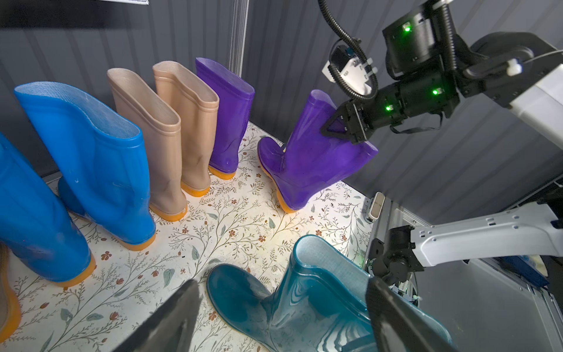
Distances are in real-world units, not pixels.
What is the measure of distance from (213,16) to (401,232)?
2.582 ft

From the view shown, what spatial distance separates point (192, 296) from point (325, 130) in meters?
0.366

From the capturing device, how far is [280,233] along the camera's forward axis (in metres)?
0.520

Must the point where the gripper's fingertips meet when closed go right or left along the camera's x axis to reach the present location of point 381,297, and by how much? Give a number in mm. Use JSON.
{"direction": "right", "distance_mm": 41}

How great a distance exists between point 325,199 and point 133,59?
64.7 cm

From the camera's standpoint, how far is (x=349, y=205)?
0.658 m

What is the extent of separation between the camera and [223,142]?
0.504 meters

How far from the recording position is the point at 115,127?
0.245 metres

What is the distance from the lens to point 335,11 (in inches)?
21.94

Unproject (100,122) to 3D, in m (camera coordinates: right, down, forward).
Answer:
(-0.225, -0.062, 0.245)

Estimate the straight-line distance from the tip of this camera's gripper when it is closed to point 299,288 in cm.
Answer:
12.5

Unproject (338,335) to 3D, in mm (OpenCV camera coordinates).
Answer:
(65, 169, 223)

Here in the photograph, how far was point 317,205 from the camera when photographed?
62.0 cm

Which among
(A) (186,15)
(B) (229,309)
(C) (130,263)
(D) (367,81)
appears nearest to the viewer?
(D) (367,81)

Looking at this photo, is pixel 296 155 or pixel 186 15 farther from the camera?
pixel 186 15

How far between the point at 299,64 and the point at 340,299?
0.674 metres

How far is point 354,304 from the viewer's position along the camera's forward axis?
0.186 meters

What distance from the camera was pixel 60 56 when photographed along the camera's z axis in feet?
1.296

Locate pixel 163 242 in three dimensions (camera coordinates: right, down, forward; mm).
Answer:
(-255, 136, 428)

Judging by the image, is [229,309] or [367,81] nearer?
[367,81]

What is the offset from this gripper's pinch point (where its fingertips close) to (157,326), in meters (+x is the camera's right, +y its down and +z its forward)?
(-0.041, -0.003, -0.030)

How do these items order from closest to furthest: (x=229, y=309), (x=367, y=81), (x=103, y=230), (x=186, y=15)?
1. (x=367, y=81)
2. (x=229, y=309)
3. (x=103, y=230)
4. (x=186, y=15)

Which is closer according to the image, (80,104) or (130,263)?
(80,104)

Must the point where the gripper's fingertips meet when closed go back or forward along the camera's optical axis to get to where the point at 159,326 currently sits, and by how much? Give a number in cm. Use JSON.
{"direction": "back", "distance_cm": 2.9}

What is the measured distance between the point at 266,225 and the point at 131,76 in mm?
399

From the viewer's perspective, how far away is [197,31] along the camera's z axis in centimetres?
61.1

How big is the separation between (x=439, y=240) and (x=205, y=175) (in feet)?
1.675
